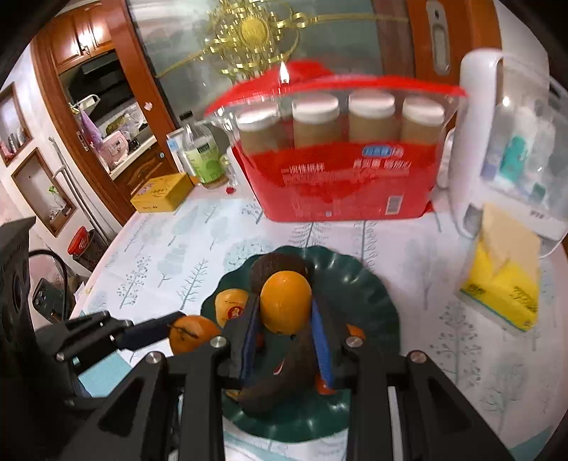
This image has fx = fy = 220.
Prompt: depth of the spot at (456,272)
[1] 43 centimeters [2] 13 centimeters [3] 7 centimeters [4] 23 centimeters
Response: 4

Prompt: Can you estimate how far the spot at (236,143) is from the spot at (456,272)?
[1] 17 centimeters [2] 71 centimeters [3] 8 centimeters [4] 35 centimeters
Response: 4

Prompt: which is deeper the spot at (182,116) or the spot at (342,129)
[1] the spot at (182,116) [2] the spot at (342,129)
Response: 1

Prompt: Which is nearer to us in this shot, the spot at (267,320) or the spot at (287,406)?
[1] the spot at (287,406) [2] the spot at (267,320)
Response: 2

